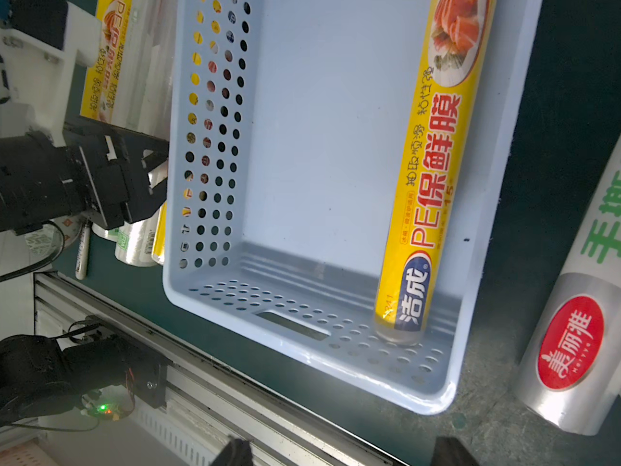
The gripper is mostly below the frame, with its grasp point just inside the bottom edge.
If the end effector should aim straight at the basket at [291, 100], what in-plane move is needed, in m?
Answer: 0.039 metres left, 0.092 metres up
find the forward offset of the basket at [291, 100] from the fingertips along the gripper's axis
(in m)
Answer: Roughly 0.275 metres
